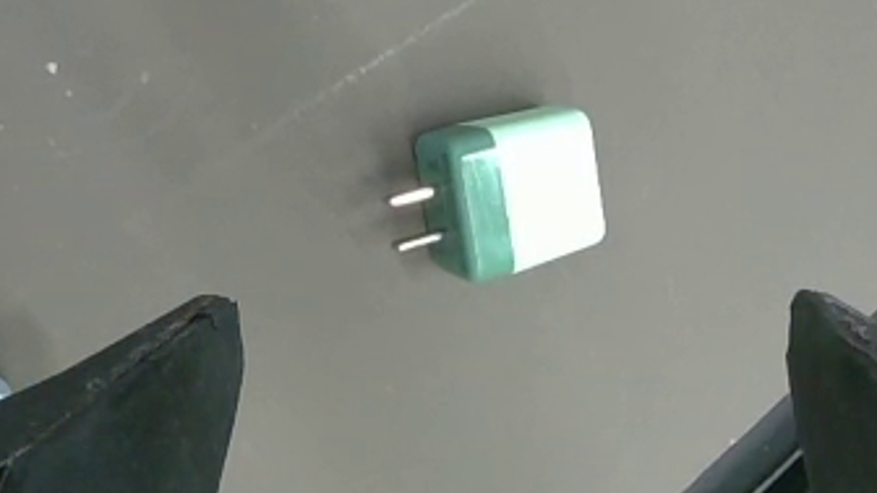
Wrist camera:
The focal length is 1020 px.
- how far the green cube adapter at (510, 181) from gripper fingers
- 12.9 cm, roughly.
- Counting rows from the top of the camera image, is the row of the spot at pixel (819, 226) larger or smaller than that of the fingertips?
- The row number is smaller for the spot at pixel (819, 226).
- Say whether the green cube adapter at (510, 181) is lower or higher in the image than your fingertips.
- In the image, the green cube adapter at (510, 181) appears higher than the fingertips.
